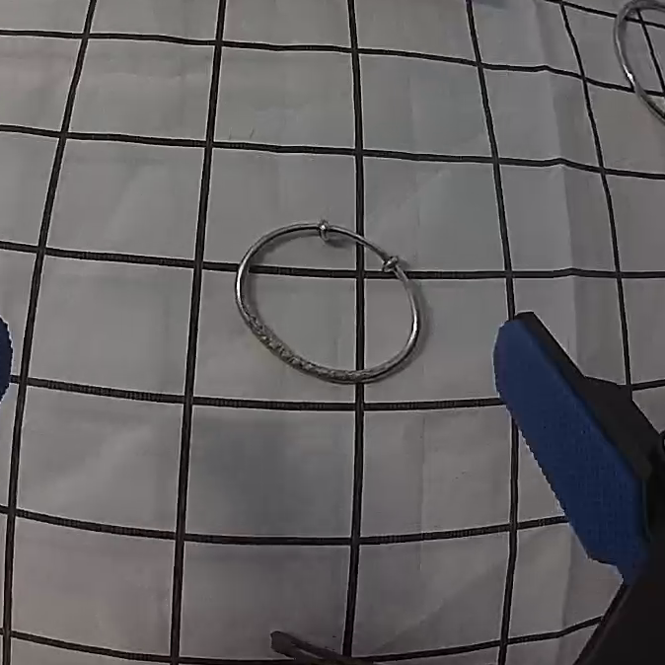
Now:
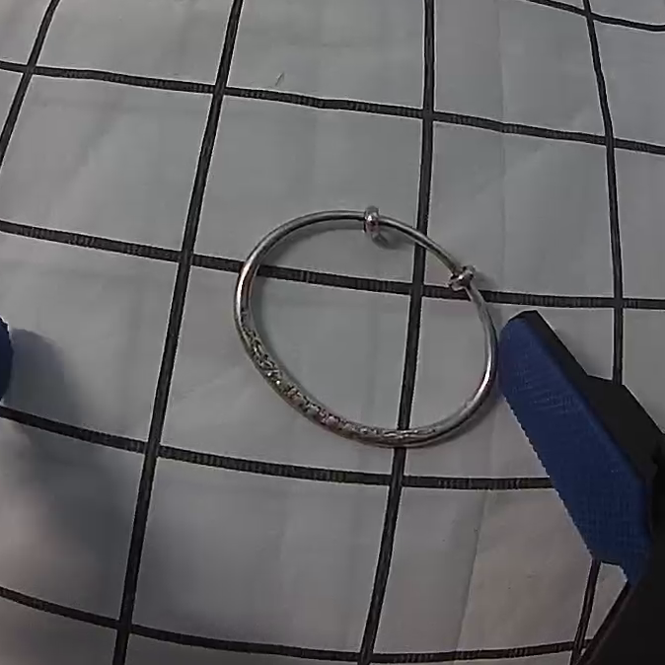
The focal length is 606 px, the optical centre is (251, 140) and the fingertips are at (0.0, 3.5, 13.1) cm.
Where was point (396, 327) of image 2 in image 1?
[347, 300]
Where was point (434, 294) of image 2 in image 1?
[372, 276]
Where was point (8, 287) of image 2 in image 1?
[68, 295]
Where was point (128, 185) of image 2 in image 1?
[153, 217]
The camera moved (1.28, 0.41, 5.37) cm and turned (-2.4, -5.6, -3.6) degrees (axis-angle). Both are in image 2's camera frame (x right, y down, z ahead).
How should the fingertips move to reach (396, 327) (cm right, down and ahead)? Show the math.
Match in image 1: (347, 300)
Lens distortion: small
Corrected for the turn = (347, 300) rotated by (2.4, 5.6, 3.6) degrees = (398, 284)
Shift in y = 284 - 327 = -43 px
Pixels from centre = 284 - 140 = 144 px
Depth = (focal length * move down - pixels from centre * move ahead) / shift = (606 * 0.41 - 144 * 5.37) / (-43) = (248.46 - 773.28) / (-43) = -524.82 / (-43) = 12.2 cm
Right of the camera ≈ 3.1 cm
Down from the camera ≈ 4.0 cm
From the fingertips = (right, down, depth) - fingertips = (3.1, 4.0, 12.2) - (0.0, 3.5, 13.1) = (3.1, 0.5, -0.9) cm
Between the fingers? maybe
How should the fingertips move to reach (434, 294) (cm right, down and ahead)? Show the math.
Match in image 1: (372, 276)
Lens distortion: too large to triangulate
Depth ≈ 11.6 cm
Right of the camera ≈ 3.7 cm
Down from the camera ≈ 3.1 cm
From the fingertips = (right, down, depth) - fingertips = (3.7, 3.1, 11.6) - (0.0, 3.5, 13.1) = (3.7, -0.4, -1.5) cm
Between the fingers? maybe
